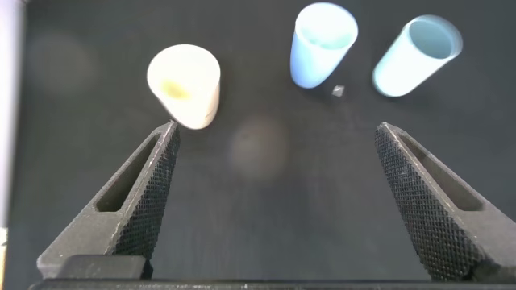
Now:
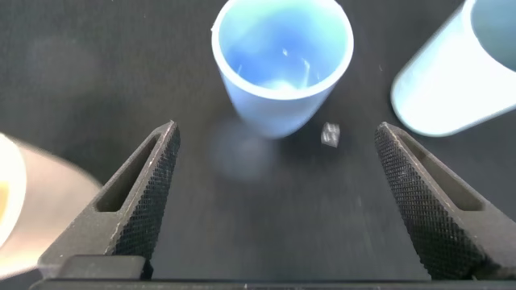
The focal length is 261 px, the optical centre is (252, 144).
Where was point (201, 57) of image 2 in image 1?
[268, 41]
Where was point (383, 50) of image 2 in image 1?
[372, 51]
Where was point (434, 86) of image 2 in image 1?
[394, 66]
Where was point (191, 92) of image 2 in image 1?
[261, 59]
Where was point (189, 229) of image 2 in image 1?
[257, 129]
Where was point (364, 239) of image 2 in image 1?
[351, 145]
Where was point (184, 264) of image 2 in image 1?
[254, 146]
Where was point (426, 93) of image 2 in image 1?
[390, 71]
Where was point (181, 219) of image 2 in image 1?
[254, 124]
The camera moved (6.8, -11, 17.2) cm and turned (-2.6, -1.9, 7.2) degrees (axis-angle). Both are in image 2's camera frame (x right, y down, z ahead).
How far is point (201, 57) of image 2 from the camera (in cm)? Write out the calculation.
Match in image 1: (268, 41)
Lens distortion: small
With the camera's turn undone = (268, 41) rotated by (2.6, 1.9, -7.2) degrees = (263, 25)
Parallax in x = 263 − 201 = 62 px
Pixels from centre = 263 − 252 = 11 px
Depth = (focal length × move right − pixels from centre × move ahead) ÷ parallax = (261 × 6.8 − 11 × 17.2) ÷ 62 = (1774.8 − 189.2) ÷ 62 = 1585.6 ÷ 62 = 25.6 cm
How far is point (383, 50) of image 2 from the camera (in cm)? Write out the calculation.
Match in image 1: (372, 51)
Lens distortion: small
With the camera's turn undone = (372, 51) rotated by (2.6, 1.9, -7.2) degrees = (371, 20)
Parallax in y = 20 − 50 = -30 px
Pixels from centre = 20 − 144 = -124 px
Depth = (focal length × move down − pixels from centre × move ahead) ÷ parallax = (261 × (-11) − (-124) × 17.2) ÷ (-30) = (-2871 − (-2132.8)) ÷ (-30) = -738.2 ÷ (-30) = 24.6 cm
